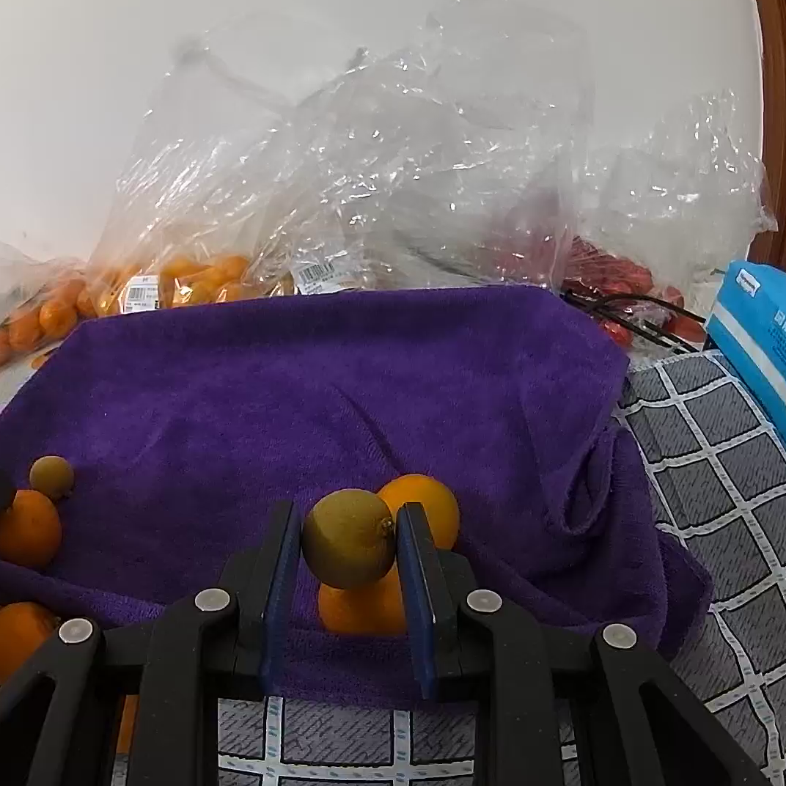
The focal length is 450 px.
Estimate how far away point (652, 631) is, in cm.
9.4
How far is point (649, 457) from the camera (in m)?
0.18
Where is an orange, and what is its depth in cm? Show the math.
Pixel: (414, 488)
Edges: (389, 482), (458, 527)
Apparent span = √((458 − 389)² + (527 − 482)²) = 82 px
Physical span ≈ 2.9 cm
Distance = focal length × physical span ÷ apparent span = 450 × 2.9 ÷ 82 = 15.9 cm
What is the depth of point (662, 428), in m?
0.19
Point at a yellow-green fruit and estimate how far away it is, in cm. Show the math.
Pixel: (349, 537)
Edges: (348, 489), (348, 589)
Apparent span = 589 − 489 = 100 px
Physical span ≈ 2.6 cm
Distance = focal length × physical span ÷ apparent span = 450 × 2.6 ÷ 100 = 11.7 cm
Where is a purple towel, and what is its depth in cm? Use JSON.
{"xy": [186, 419], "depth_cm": 24.4}
